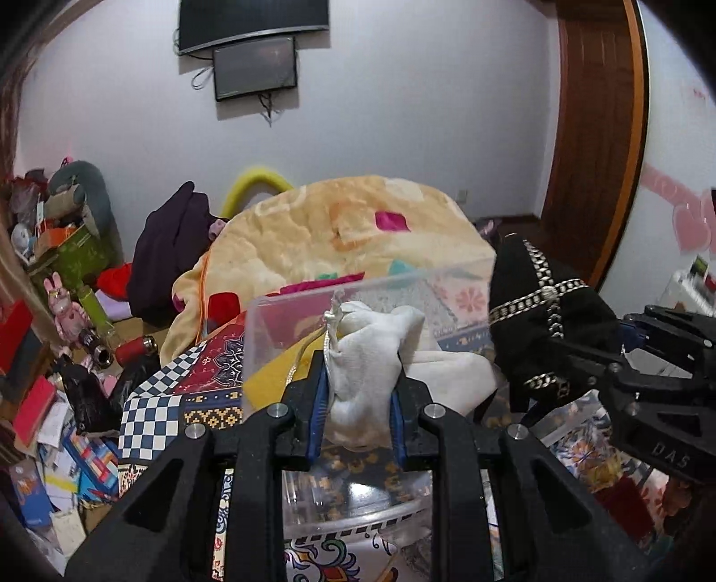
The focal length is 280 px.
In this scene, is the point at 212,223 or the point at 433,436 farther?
the point at 212,223

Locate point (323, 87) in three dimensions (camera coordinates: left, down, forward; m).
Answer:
(0.177, -1.014, 1.104)

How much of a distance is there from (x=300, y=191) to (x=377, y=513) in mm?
737

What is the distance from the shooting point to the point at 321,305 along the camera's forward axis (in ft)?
0.708

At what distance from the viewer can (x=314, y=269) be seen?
1.921ft

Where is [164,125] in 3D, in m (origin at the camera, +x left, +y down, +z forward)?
(0.982, -0.827, 0.941)

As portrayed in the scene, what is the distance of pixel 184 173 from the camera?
113.6 centimetres

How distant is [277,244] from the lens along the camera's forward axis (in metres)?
0.636

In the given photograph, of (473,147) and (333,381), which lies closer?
(333,381)

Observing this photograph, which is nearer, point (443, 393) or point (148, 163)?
point (443, 393)

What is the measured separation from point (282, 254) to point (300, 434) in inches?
23.07

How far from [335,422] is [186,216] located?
791 mm

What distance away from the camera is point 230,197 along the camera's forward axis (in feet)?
4.230

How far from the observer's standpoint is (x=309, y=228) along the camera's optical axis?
2.182ft

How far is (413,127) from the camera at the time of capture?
1359 mm

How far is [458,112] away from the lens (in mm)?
1352

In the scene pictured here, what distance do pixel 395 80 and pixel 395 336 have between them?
1.562 metres

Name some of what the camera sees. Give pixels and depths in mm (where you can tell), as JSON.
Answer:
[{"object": "clear plastic bin", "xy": [278, 323]}, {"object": "white cloth pouch", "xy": [371, 358], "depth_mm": 106}]
